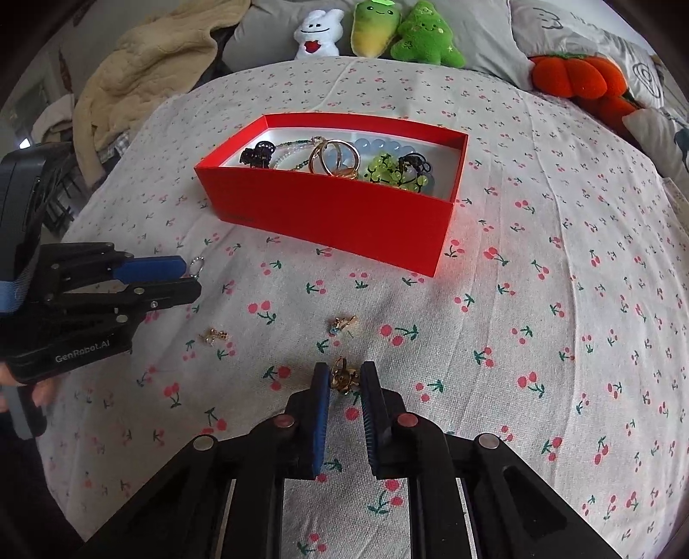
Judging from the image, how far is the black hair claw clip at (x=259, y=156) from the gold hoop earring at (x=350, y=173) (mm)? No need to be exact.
Measured in 3D, the distance from the black hair claw clip at (x=259, y=156) to the gold hoop earring at (x=350, y=173) is 73 millimeters.

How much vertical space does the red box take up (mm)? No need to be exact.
As it sits, the red box is 52 millimeters tall.

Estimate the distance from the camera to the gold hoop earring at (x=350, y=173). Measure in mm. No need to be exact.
From where the picture was taken, the gold hoop earring at (x=350, y=173) is about 136 millimeters away.

